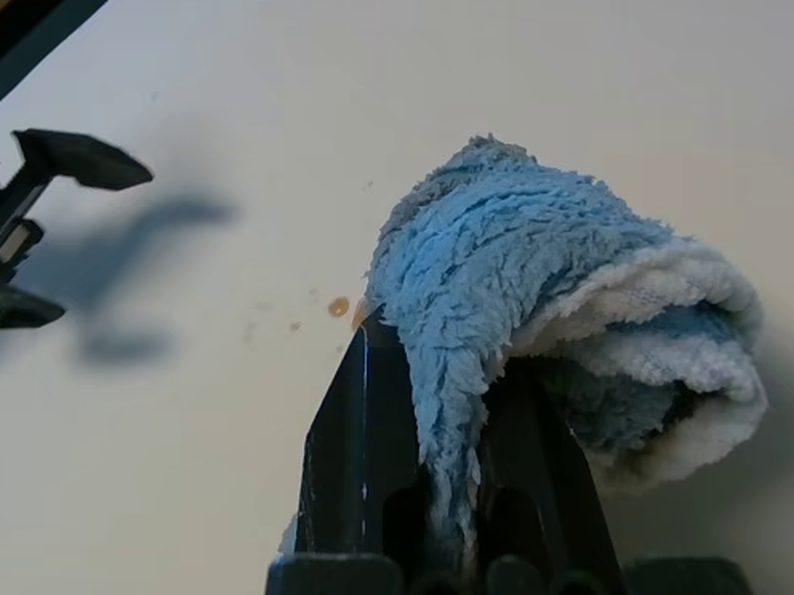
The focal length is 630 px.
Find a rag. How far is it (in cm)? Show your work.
Location: (511, 258)
Opposite edges: (410, 365), (743, 278)
Span in the image = √((743 - 410)² + (365 - 278)²) = 344 px
Physical span ≈ 5.5 cm
Depth = focal length × physical span / span in the image = 630 × 5.5 / 344 = 10.1 cm
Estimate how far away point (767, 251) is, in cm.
18.4
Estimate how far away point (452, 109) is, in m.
0.294
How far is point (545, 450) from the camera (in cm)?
8.3
